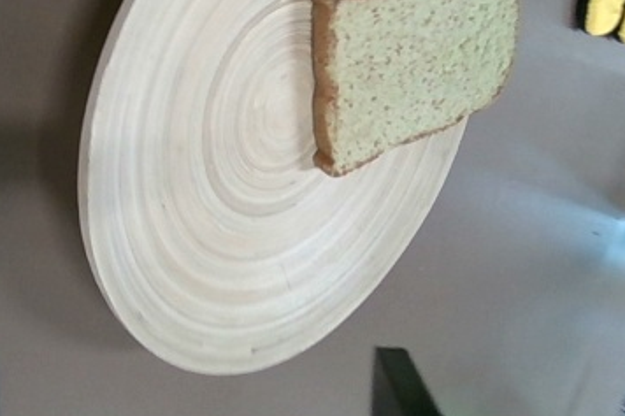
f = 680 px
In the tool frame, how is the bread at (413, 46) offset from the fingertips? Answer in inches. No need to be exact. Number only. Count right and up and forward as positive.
(5, 4, 10)
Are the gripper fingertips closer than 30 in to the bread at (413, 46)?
yes
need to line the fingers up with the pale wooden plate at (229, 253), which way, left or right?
right
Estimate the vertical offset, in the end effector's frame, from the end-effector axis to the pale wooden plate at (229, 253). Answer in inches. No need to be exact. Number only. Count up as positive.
-1
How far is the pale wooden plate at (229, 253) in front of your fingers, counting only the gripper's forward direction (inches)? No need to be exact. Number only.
9
